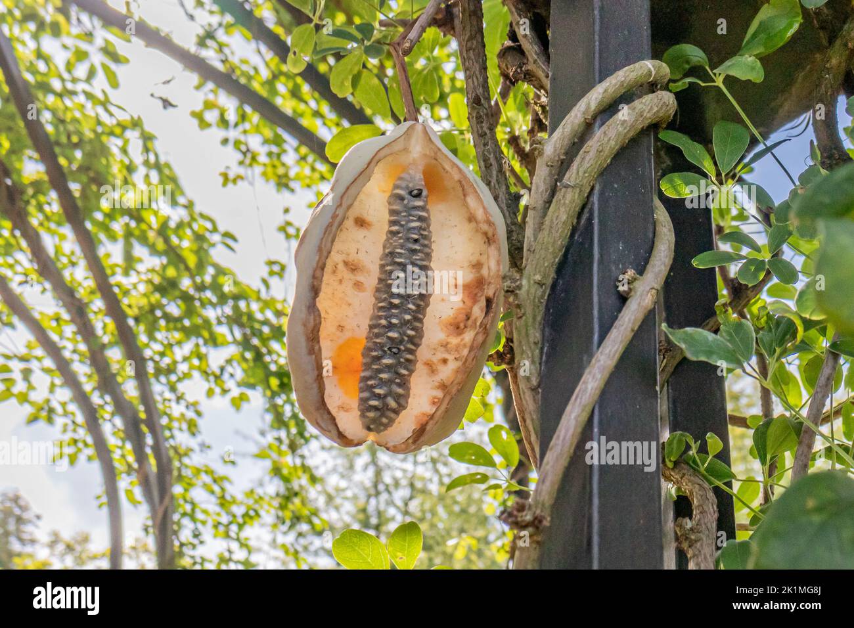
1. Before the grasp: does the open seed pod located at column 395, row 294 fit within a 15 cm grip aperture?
Yep
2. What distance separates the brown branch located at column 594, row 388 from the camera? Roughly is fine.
34 cm
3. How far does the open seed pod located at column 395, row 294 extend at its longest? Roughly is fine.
11 cm
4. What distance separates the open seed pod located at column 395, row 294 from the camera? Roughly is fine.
38 cm
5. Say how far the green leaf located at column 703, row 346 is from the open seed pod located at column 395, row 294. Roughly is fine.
10 cm
